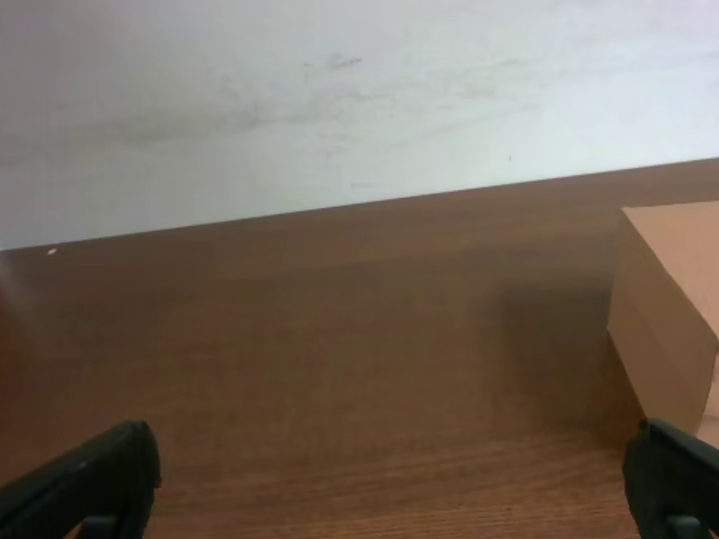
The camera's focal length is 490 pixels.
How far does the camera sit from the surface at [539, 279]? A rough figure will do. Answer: About 42 cm.
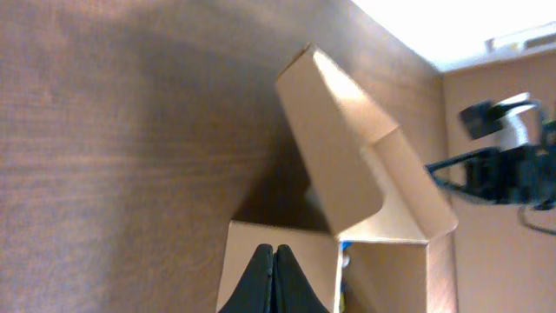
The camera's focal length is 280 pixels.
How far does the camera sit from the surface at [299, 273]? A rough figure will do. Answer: About 7 cm.
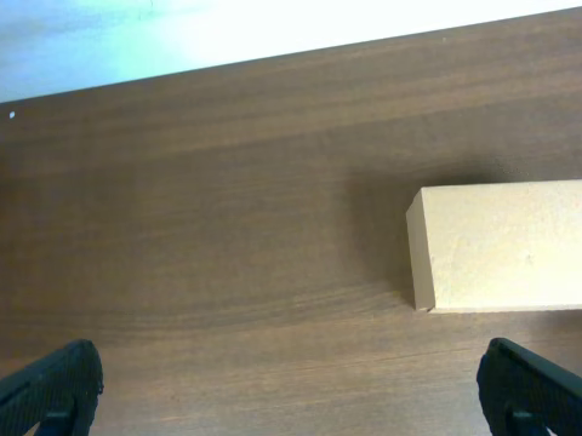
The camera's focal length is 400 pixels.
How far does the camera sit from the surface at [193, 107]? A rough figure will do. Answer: About 64 cm.
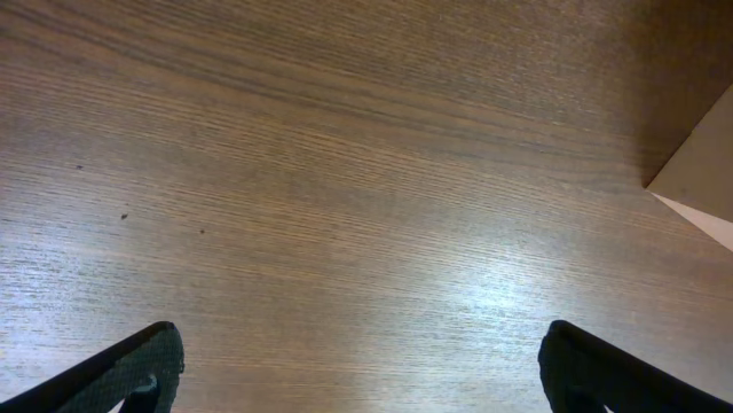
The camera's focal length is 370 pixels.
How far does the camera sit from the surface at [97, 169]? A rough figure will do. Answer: About 19 cm.
